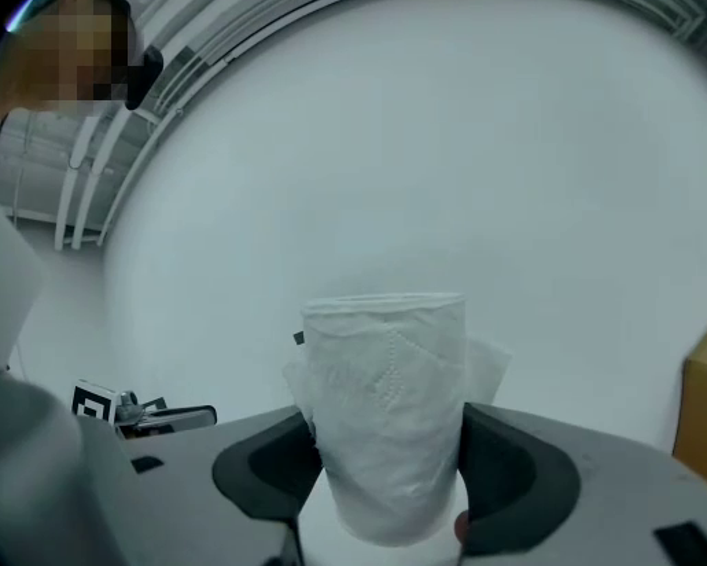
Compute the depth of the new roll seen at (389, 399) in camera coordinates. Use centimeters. 7.1 centimeters
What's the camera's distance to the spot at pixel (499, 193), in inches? 13.8 inches
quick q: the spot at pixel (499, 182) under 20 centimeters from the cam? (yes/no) No
